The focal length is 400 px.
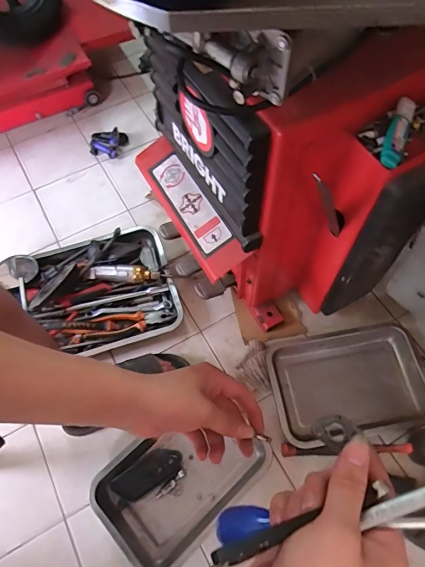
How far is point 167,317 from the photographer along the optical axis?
904 millimetres

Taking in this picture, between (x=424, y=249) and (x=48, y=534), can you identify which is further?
(x=48, y=534)

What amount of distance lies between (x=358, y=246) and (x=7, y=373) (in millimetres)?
505

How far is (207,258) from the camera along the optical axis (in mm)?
728

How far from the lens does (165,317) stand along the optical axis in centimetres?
90.6

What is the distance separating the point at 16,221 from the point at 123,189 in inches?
12.25

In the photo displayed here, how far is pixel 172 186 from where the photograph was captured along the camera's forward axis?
811 mm

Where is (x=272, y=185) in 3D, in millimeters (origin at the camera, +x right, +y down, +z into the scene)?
(85, -138, 576)

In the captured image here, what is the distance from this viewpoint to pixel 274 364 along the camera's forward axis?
2.830 ft

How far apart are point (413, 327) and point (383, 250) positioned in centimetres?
32.7

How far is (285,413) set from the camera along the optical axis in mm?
831

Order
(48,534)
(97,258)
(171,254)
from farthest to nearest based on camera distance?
1. (171,254)
2. (97,258)
3. (48,534)

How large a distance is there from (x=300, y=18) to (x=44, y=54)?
3.819ft

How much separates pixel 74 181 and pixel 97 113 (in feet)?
0.939

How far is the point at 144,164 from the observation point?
85.1 centimetres

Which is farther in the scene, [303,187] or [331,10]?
[303,187]

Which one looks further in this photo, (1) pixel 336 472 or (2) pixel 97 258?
(2) pixel 97 258

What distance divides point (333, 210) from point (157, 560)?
0.678 m

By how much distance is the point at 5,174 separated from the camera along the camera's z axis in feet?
3.833

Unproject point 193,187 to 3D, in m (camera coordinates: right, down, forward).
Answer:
(-0.037, -0.187, 0.790)

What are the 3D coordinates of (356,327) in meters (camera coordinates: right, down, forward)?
(0.325, 0.099, 0.913)

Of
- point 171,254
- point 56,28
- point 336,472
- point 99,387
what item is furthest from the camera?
point 56,28

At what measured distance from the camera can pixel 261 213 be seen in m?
0.626
